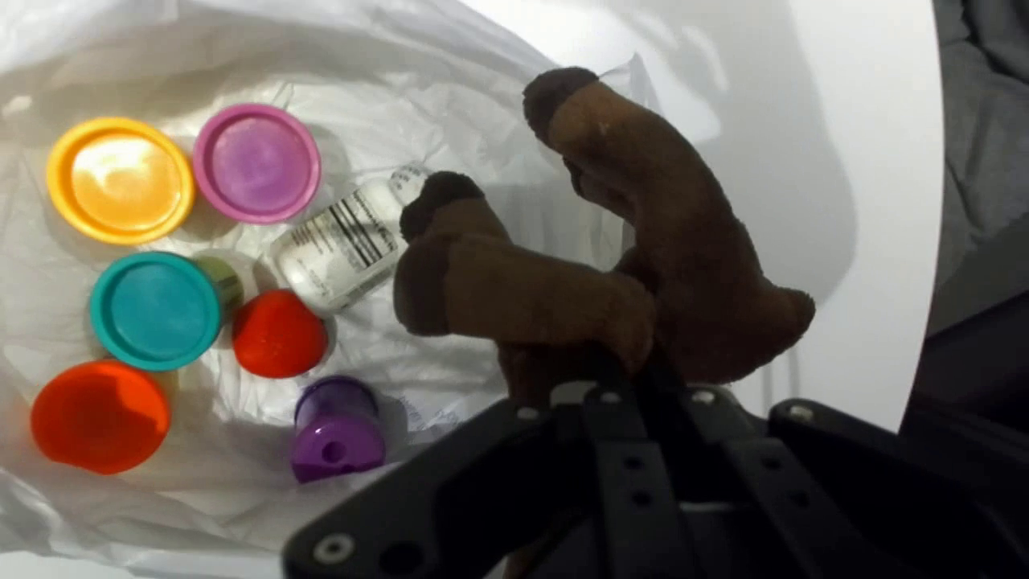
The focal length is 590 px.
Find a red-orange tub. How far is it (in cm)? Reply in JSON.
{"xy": [100, 417], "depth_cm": 25.5}
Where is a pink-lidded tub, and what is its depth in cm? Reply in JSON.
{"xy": [257, 166], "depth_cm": 25.6}
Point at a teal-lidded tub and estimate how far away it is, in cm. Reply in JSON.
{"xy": [156, 310], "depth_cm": 24.9}
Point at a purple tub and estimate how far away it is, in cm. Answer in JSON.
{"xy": [338, 435], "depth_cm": 29.4}
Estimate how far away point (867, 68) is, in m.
0.39
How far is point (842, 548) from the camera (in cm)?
7.7
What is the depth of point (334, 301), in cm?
28.5
